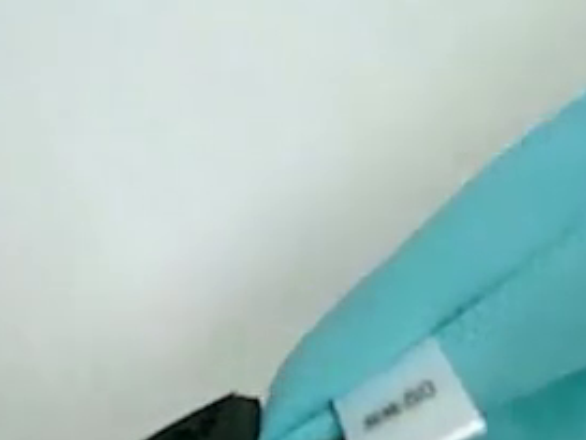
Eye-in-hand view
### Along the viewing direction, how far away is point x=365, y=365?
0.117 meters

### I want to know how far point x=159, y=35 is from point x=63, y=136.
0.044 meters

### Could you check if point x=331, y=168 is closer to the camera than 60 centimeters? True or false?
true

